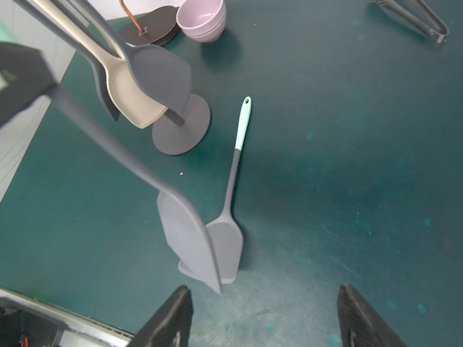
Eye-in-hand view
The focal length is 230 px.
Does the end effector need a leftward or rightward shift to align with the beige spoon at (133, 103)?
Left
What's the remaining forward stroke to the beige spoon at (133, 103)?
29.9 cm
